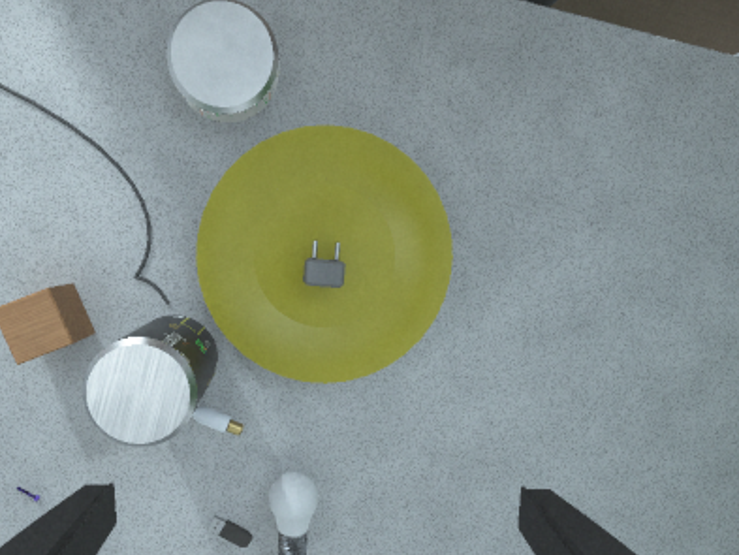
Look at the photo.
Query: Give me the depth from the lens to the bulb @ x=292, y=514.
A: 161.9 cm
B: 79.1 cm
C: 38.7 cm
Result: C
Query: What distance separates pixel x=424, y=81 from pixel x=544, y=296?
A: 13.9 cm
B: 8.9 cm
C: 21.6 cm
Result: C
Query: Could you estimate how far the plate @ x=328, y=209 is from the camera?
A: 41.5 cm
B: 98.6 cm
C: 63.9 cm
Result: A
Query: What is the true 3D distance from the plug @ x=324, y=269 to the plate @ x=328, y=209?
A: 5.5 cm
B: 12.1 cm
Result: A
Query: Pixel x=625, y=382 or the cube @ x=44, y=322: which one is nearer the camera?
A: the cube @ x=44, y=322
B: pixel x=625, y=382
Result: A
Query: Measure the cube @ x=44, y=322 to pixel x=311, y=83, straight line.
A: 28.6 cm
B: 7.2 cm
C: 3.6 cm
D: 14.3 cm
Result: A
